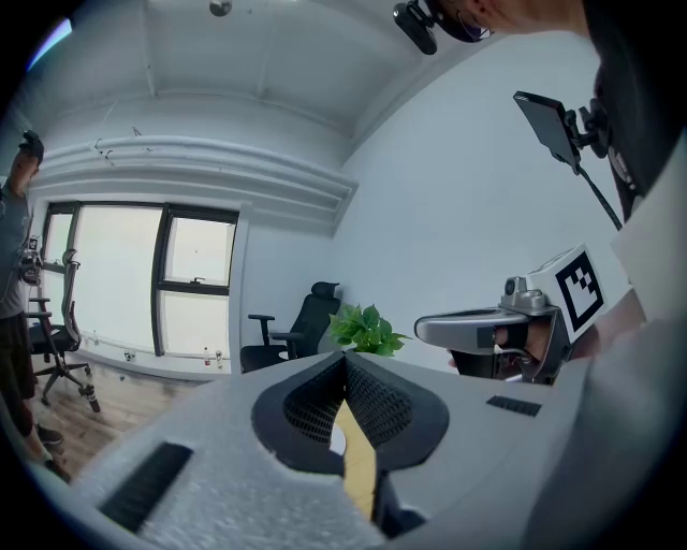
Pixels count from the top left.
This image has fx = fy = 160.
camera range to point [217, 199] ... 1.28 m.
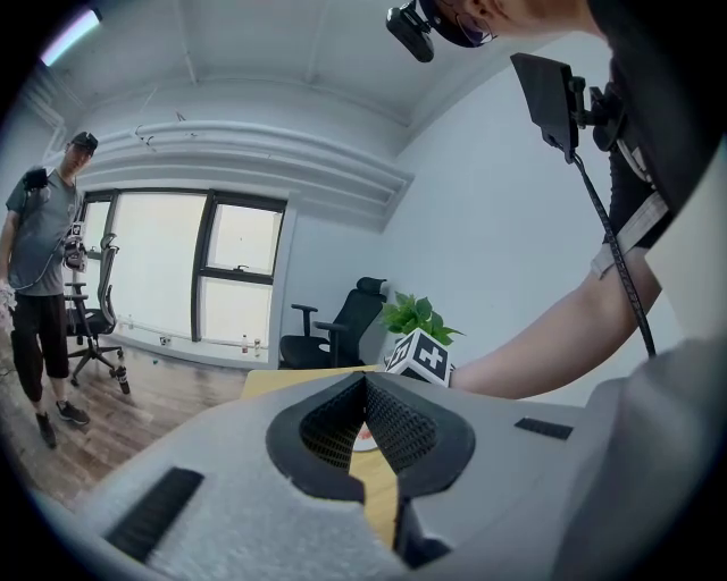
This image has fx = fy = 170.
camera range to point [327, 262] ... 1.69 m.
